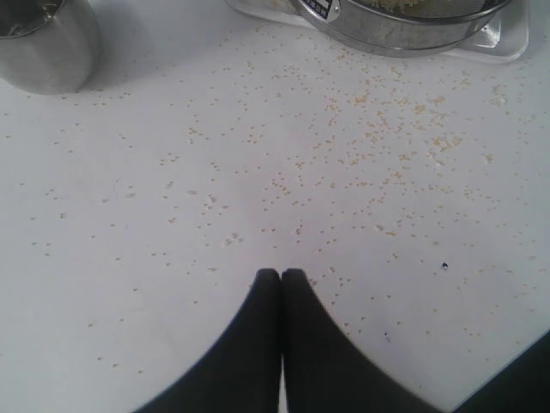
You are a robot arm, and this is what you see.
Compute the depth of pixel <330, 60> in camera coordinates. Give it in m.
Pixel <330, 60> sits 0.34 meters from the camera.
Please determine whether pixel <519, 146> is closer to the camera than pixel <382, 276>.
No.
From the camera, how far is pixel <423, 170>? Give it in m.
In camera coordinates, pixel <423, 170> has a depth of 0.32 meters.
What is the distance between the camera and pixel <155, 209>? Give it in m.
From the viewpoint of this photo, pixel <155, 209> is 0.29 meters away.
Say the depth of pixel <148, 245>. Give it in m.
Pixel <148, 245> appears at a camera distance of 0.28 meters.
distance from camera to pixel <393, 155>? Give it in m.
Seen from the camera, pixel <393, 155> lies at a depth of 0.32 meters.
Tell me the distance between pixel <393, 155> and pixel <155, 209>. Give it in m.
Pixel <393, 155> and pixel <155, 209> are 0.18 meters apart.
